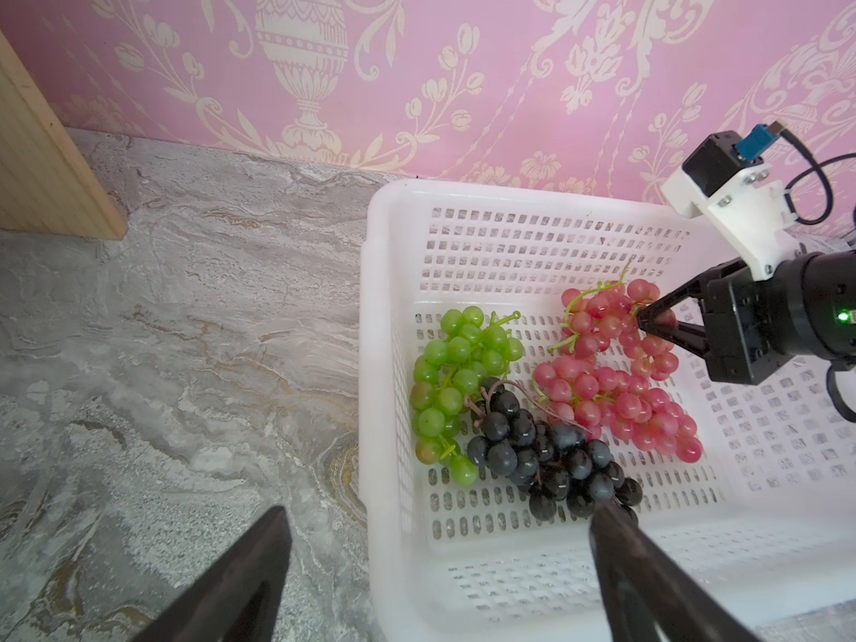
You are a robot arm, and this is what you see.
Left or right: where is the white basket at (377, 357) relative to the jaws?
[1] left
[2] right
[1] left
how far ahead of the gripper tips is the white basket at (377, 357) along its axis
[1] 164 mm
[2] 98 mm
[2] 98 mm
